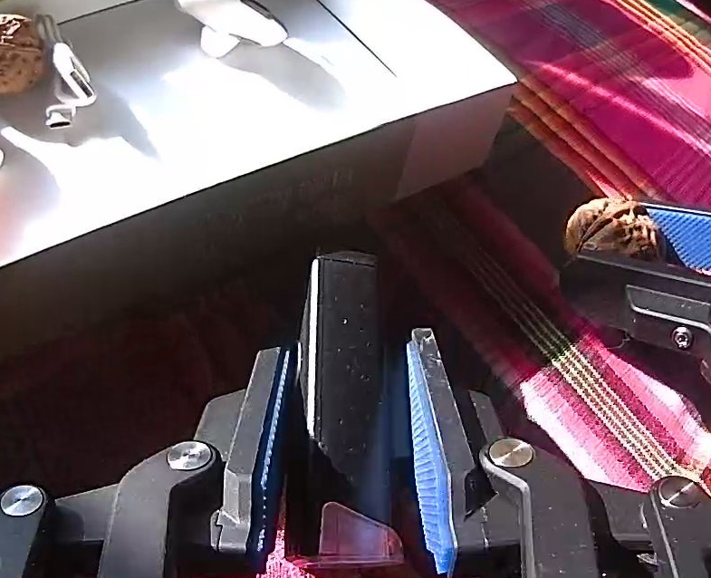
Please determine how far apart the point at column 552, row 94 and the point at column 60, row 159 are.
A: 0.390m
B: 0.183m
B: 0.183m
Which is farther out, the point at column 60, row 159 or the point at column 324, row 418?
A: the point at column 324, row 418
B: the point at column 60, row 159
B: the point at column 60, row 159
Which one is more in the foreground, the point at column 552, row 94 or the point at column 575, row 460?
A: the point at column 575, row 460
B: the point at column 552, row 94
A: the point at column 575, row 460
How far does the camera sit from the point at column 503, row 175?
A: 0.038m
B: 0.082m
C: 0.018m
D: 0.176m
D: 0.176m
